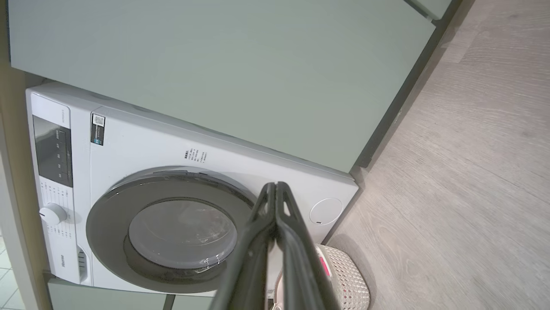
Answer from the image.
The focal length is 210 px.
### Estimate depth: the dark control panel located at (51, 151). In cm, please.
Roughly 46.1 cm

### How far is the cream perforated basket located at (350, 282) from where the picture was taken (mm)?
Roughly 555 mm

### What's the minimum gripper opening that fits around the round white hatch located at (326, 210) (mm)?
Roughly 117 mm

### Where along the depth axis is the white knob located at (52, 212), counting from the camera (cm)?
Roughly 51.8 cm

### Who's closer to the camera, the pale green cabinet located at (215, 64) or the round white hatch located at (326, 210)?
The pale green cabinet

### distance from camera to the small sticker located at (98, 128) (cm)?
Roughly 44.9 cm

